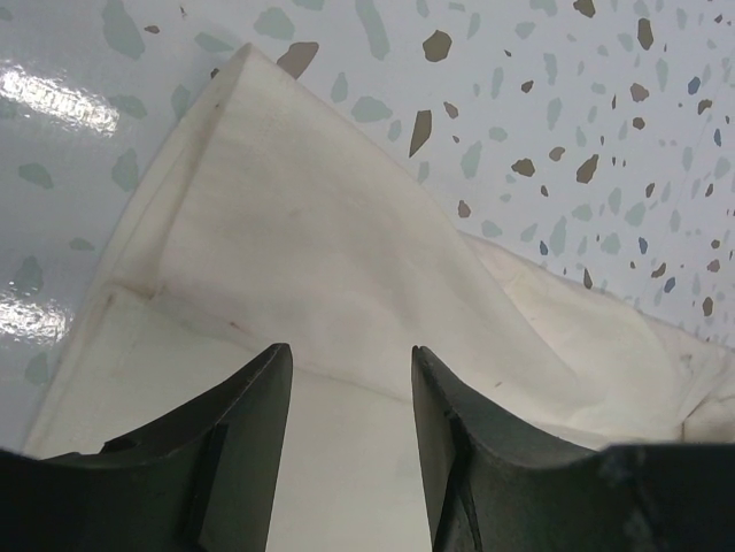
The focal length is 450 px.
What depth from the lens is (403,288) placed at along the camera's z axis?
25.1 centimetres

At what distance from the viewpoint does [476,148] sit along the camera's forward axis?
0.26 m

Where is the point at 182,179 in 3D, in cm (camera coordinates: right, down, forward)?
(-8.4, -4.3, 19.3)

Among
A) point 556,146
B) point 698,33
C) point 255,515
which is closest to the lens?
point 255,515

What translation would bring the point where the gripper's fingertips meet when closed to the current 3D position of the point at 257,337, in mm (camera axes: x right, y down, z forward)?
(-50, 4, 74)

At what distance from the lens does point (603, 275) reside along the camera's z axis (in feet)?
1.09

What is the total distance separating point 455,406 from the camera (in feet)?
0.30

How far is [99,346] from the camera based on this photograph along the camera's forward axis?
0.19m

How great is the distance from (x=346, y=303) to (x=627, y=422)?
0.29 m

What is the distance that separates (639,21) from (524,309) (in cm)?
21.1

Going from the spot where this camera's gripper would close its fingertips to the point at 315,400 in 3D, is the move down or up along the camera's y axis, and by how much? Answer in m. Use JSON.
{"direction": "down", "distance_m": 0.041}

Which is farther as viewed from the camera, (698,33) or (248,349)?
(698,33)

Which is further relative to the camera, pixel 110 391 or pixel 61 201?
pixel 110 391

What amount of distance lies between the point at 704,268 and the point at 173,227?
432 millimetres

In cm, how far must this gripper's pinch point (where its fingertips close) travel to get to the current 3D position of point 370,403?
12.1

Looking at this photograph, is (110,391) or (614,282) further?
(614,282)

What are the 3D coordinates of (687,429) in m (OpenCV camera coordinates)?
(0.292, 0.140, 0.414)

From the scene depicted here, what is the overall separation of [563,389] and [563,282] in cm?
8.6

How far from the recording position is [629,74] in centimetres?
30.6

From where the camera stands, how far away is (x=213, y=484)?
0.07 metres

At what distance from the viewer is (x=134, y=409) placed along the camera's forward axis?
0.663ft

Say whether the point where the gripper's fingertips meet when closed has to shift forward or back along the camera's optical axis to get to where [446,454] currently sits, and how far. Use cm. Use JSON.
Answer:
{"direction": "back", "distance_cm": 6.6}

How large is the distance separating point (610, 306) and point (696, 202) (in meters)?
0.14

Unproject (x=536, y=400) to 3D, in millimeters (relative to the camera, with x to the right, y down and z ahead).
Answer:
(118, 88, 324)

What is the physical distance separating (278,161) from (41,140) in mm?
90

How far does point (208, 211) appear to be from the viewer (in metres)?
0.20

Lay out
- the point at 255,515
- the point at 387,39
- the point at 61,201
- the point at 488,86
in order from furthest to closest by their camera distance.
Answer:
the point at 488,86 > the point at 387,39 > the point at 61,201 > the point at 255,515
